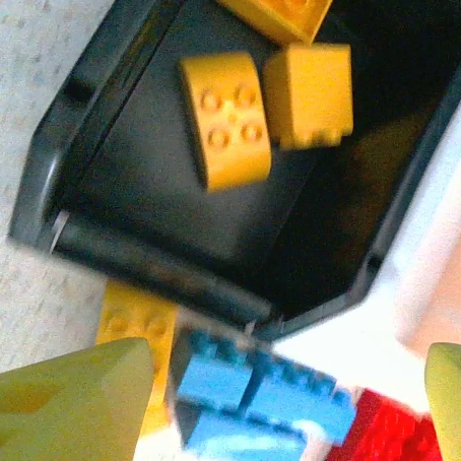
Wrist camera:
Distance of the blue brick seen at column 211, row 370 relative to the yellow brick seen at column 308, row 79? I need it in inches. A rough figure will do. 5 in
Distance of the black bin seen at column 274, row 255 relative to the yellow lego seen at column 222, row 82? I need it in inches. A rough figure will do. 3 in
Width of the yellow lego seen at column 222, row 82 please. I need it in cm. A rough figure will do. 3 cm
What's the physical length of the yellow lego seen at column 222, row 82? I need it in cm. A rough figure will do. 6 cm
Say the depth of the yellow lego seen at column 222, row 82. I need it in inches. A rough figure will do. 7 in
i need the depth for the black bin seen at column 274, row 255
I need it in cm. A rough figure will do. 21 cm
